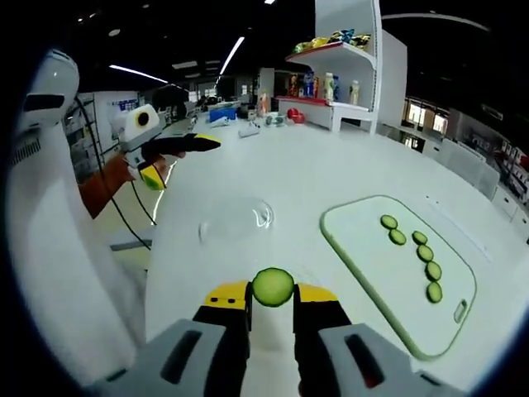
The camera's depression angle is 34°.
